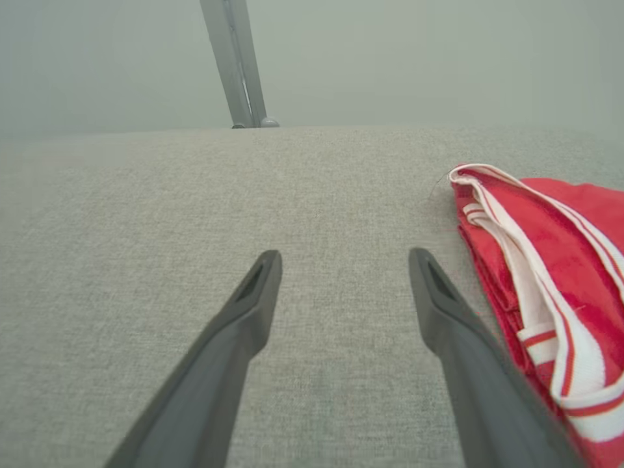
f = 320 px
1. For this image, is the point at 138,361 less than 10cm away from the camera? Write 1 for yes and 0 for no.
0
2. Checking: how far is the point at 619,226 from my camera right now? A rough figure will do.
17cm or so.
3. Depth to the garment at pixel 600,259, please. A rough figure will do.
Estimated at 15cm.
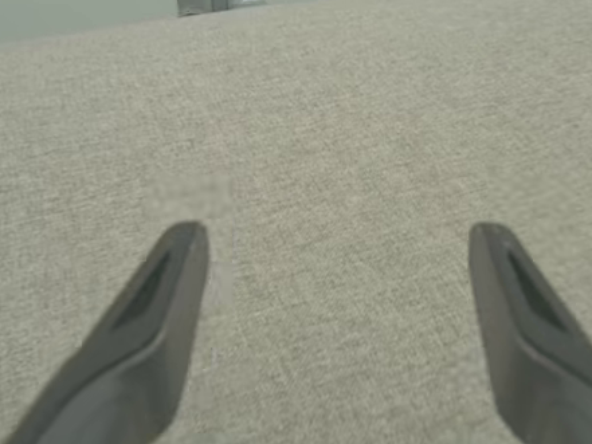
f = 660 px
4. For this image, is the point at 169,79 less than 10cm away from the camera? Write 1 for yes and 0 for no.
0
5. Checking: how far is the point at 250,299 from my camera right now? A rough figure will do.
17cm or so.
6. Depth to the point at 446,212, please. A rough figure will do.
Estimated at 19cm.
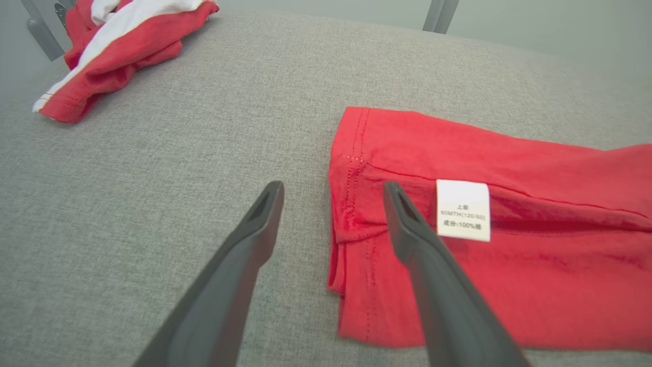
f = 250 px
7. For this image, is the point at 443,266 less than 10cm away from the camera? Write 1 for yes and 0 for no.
1
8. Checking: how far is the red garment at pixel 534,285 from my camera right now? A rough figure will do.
13cm or so.
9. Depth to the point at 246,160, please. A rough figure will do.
Estimated at 17cm.
